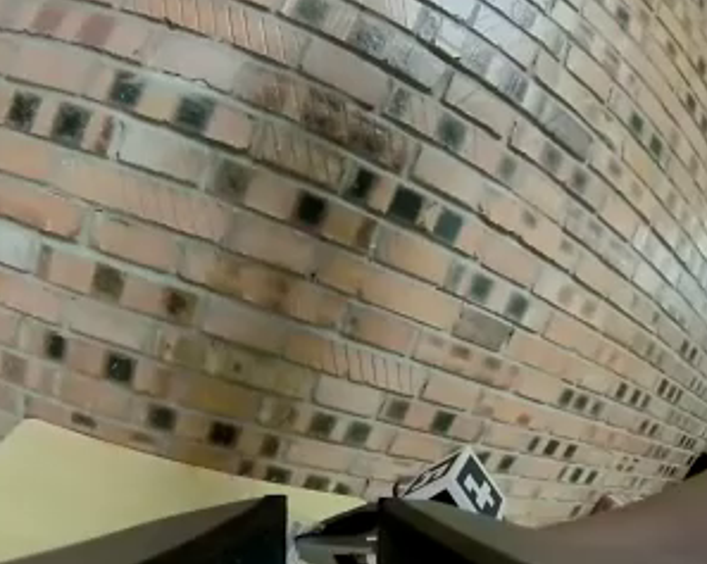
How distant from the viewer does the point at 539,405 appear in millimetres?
662

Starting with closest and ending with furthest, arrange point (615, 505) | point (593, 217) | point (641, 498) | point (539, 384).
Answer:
1. point (593, 217)
2. point (539, 384)
3. point (615, 505)
4. point (641, 498)

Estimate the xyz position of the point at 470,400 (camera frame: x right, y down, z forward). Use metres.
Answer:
(0.214, 0.211, 0.611)

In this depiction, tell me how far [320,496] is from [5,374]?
1.838ft

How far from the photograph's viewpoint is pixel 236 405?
501 mm

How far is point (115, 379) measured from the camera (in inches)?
17.51

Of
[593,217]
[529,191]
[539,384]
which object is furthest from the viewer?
[539,384]

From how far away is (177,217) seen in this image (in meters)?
0.430

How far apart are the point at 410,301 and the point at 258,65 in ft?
1.260

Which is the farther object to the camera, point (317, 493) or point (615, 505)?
point (615, 505)

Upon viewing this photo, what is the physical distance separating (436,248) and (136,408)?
51.0cm

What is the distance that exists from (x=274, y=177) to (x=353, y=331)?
243 mm

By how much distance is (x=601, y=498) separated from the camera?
839 mm

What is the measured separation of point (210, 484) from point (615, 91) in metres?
0.980

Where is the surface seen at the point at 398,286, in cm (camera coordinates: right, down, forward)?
(6.7, 0.6, 52.8)

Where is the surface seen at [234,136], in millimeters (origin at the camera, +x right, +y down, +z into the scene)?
(-146, -185, 428)

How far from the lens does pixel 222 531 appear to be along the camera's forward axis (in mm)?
63

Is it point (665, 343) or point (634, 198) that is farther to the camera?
point (665, 343)

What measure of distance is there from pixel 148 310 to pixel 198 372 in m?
0.114

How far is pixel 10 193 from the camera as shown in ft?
1.181

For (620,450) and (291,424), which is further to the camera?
(620,450)

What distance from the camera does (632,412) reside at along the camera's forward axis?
0.771 m

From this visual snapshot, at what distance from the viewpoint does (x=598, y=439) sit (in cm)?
75.4
